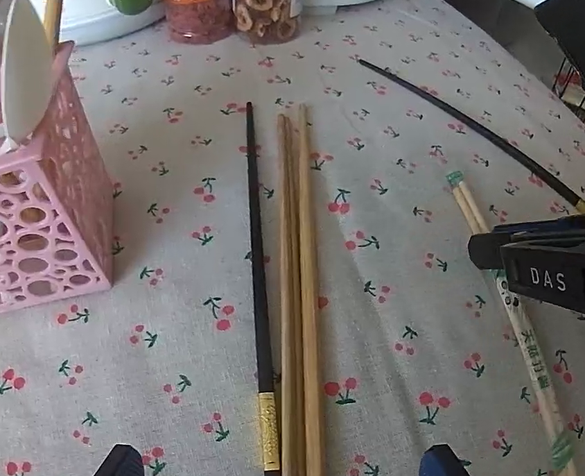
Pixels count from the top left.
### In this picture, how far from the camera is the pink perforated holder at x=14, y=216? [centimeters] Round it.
14 centimeters from the camera.

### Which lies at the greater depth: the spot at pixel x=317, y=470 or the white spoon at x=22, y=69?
That would be the spot at pixel x=317, y=470.

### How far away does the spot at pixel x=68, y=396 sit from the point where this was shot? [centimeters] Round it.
Maybe 16 centimeters.

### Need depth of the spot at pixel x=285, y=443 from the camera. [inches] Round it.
I'd estimate 6 inches.

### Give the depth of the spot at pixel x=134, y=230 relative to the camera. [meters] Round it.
Approximately 0.22 meters.

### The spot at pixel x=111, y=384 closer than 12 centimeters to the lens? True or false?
false

